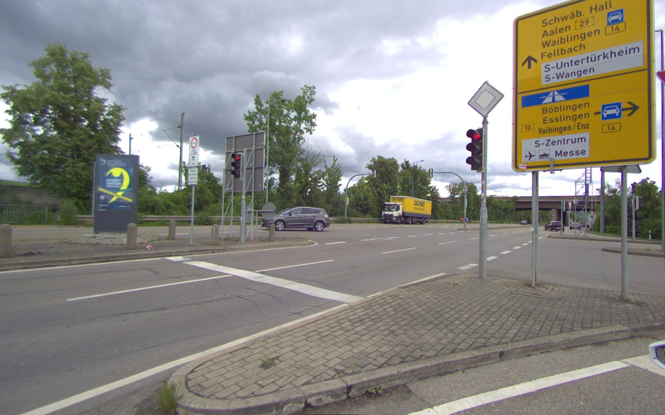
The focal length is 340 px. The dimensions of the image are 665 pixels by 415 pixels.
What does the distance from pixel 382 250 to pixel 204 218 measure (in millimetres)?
17653

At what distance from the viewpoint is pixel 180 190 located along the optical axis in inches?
1132

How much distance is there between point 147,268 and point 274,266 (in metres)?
2.80

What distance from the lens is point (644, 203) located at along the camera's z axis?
40811 millimetres

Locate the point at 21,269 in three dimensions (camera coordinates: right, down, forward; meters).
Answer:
(-6.47, 1.18, 7.04)

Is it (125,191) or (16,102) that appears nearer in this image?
(125,191)

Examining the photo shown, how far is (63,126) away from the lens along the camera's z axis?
19725 mm

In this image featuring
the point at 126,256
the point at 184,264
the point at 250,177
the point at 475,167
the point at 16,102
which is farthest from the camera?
the point at 16,102

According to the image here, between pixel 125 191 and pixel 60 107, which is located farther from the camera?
pixel 60 107

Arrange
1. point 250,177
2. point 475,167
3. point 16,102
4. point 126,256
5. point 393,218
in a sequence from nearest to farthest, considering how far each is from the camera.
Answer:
point 475,167 → point 126,256 → point 250,177 → point 16,102 → point 393,218

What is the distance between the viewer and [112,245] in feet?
33.1

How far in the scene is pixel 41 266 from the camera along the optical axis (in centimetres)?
736

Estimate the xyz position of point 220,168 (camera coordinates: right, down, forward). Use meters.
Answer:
(-4.80, -1.67, 14.31)

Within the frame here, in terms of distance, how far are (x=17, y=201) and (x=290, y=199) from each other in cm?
2160

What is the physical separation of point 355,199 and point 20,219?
37.8 meters

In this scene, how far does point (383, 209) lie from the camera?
49903mm

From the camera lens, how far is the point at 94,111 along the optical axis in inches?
793

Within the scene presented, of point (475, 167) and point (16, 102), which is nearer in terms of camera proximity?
point (475, 167)

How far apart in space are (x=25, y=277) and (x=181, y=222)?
61.8 feet

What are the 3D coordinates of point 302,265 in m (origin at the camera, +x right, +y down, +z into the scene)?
(-0.83, 1.36, 8.65)

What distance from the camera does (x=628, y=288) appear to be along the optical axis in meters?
7.64

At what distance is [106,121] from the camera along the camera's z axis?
72.2 feet

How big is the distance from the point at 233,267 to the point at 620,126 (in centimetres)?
821
